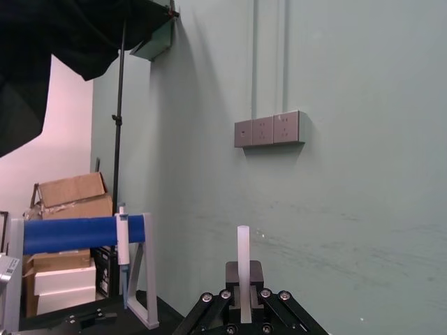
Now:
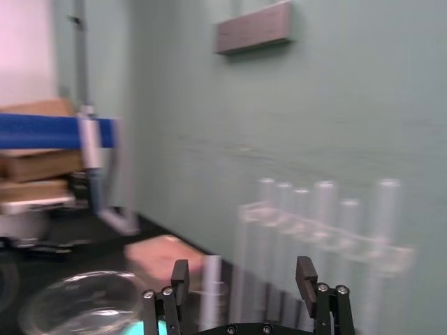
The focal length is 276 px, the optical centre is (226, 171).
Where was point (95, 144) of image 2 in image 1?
[127, 241]
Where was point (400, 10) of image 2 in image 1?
[397, 128]
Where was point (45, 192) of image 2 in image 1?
[71, 263]
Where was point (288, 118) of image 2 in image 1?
[303, 211]
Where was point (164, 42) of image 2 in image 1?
[189, 132]
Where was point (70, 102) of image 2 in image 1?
[101, 175]
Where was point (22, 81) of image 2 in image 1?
[62, 154]
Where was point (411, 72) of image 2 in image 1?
[414, 182]
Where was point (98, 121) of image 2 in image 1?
[131, 218]
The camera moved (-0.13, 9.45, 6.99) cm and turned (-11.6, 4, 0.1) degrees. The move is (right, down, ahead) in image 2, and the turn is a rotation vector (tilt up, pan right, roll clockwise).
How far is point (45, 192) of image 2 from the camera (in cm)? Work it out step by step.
In image 1: (71, 263)
Lens distortion: small
Without the rotation = (71, 263) rotated by (11.6, -4, -0.1) degrees = (53, 207)
Parallax in y = 207 - 192 = 15 px
Pixels from centre = 207 - 171 = 36 px
Depth = (focal length · move down - pixels from centre · move ahead) / parallax = (276 · 9.45 - 36 · 6.99) / 15 = (2608.2 - 251.64) / 15 = 2356.56 / 15 = 157.1 cm
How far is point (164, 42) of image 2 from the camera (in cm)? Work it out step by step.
In image 1: (189, 132)
Lens distortion: small
Without the rotation = (189, 132) rotated by (11.6, -4, -0.1) degrees = (167, 72)
Parallax in y = 72 - 42 = 30 px
Pixels from centre = 72 - 171 = -99 px
Depth = (focal length · move down - pixels from centre · move ahead) / parallax = (276 · 9.45 - (-99) · 6.99) / 30 = (2608.2 - (-692.01)) / 30 = 3300.21 / 30 = 110.0 cm
